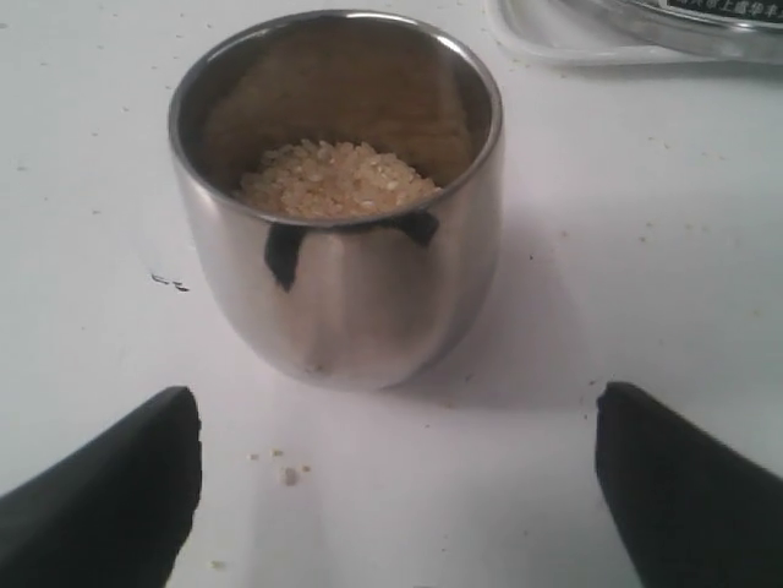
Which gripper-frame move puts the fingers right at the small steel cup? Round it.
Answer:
left by 0.01 meters, up by 0.02 meters, forward by 0.01 meters
